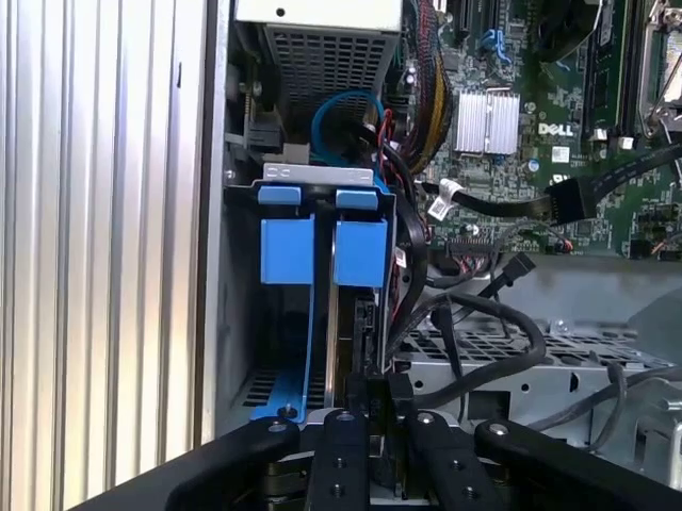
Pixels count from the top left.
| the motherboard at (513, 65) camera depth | 30.2 centimetres |
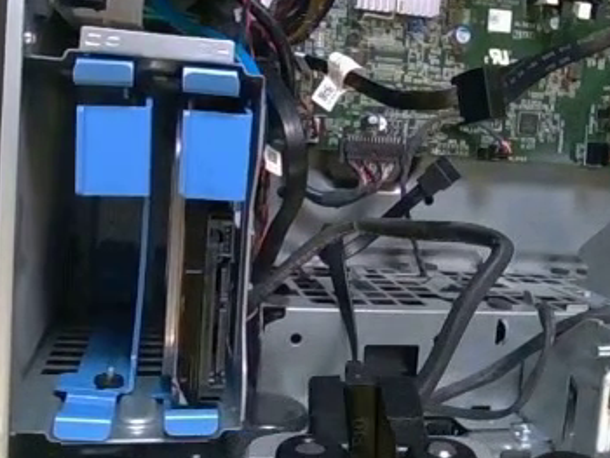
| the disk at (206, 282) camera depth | 21.5 centimetres |
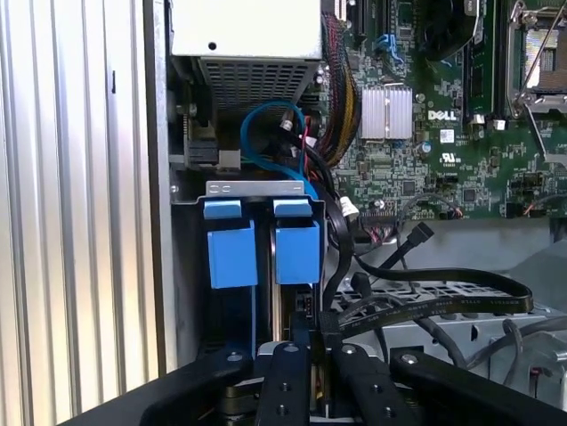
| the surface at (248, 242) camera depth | 15.9 centimetres |
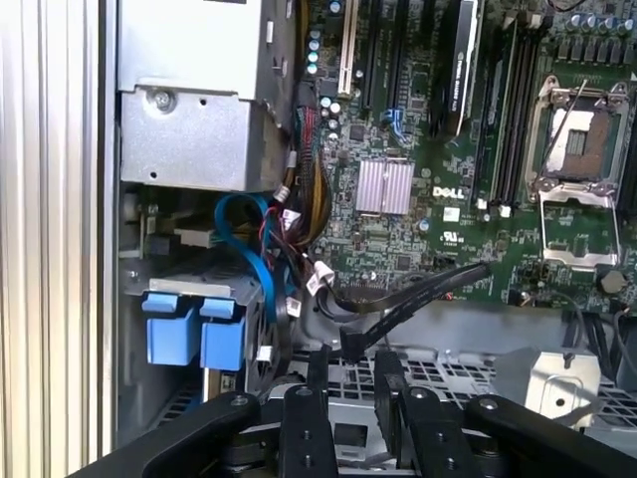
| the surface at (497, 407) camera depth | 10.7 centimetres |
